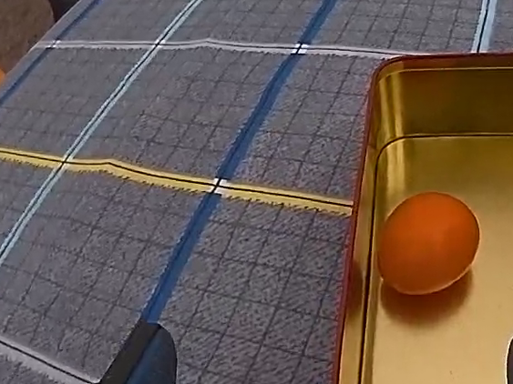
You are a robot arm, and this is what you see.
**Which side, left or right, should the arm veer to deliberately nudge the small orange located at (x=429, y=234)?**
right

**Nudging the small orange located at (x=429, y=234) so it sits nearer the image's vertical centre line means moving it which way, right or left?**
left

